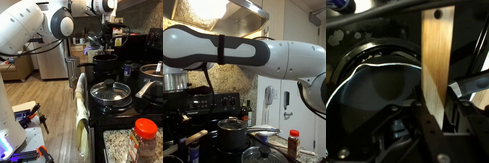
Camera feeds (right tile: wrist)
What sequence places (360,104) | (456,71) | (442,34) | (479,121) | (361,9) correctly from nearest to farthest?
(479,121)
(442,34)
(361,9)
(360,104)
(456,71)

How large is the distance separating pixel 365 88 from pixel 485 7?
0.277m

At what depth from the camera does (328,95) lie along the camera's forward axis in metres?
0.317

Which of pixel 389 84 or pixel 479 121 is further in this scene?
pixel 389 84

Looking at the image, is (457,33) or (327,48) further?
(457,33)

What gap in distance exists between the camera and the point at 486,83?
0.872 ft

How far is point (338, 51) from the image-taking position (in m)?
0.300

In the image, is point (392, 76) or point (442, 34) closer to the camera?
point (442, 34)

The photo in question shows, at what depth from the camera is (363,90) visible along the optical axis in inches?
12.31

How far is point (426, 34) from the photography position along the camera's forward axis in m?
0.136

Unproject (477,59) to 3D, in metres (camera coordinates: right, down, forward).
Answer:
(0.145, -0.046, 0.349)

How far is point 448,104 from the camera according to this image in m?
0.157

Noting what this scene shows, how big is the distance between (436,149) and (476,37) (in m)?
0.316

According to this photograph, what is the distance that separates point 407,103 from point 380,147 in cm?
4.7

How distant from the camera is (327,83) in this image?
31.3 centimetres

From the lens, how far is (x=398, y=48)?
1.035 feet

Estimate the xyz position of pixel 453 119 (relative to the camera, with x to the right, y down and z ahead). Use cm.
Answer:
(4.0, 3.2, 14.4)

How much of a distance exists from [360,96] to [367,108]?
30mm

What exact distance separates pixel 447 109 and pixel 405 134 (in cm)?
5.9

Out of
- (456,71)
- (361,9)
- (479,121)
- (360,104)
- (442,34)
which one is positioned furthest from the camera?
(456,71)

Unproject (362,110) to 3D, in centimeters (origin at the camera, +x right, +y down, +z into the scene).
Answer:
(-9.0, 5.7, 32.8)

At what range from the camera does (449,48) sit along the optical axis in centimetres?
14.2

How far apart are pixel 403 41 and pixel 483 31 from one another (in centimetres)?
16.4
